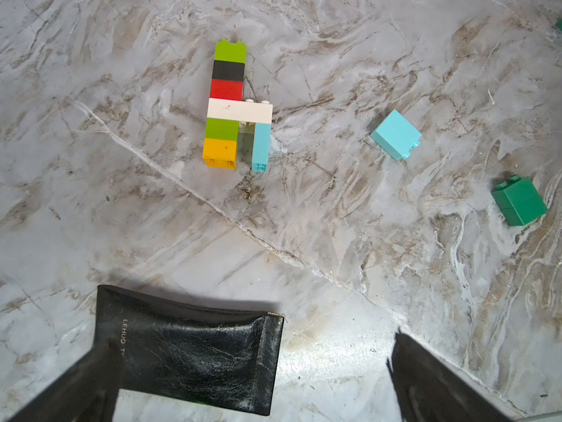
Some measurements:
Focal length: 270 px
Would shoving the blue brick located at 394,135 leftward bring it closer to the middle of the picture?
yes
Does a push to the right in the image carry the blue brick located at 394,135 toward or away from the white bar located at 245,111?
away from
